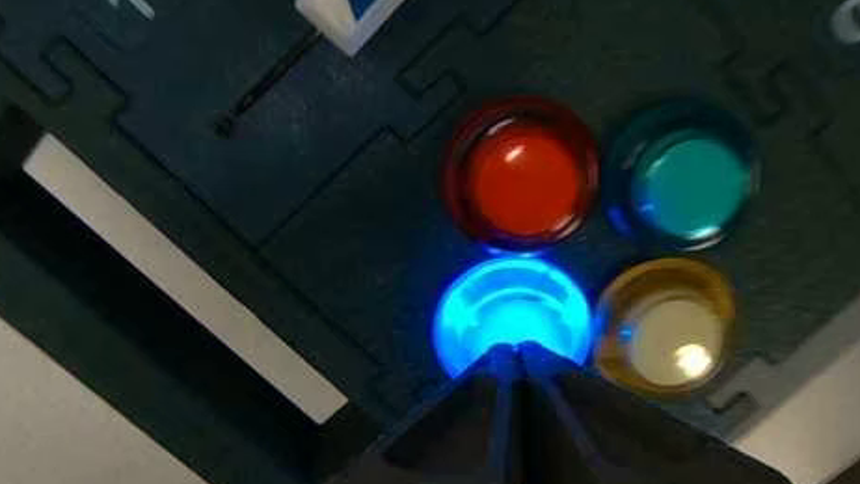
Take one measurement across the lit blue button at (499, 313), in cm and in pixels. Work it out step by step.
Real span ≈ 3.2 cm
Endpoints: (434, 320), (587, 305)
Span in pixels = √((587 - 434)² + (320 - 305)²) = 154 px
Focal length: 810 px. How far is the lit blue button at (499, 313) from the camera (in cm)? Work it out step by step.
Depth = focal length × real span / span in pixels = 810 × 3.2 / 154 = 16.8 cm
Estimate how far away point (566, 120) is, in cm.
15.8
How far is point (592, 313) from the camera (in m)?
0.172
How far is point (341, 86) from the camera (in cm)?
15.4
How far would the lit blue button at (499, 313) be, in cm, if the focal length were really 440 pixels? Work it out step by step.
Depth = focal length × real span / span in pixels = 440 × 3.2 / 154 = 9.1 cm
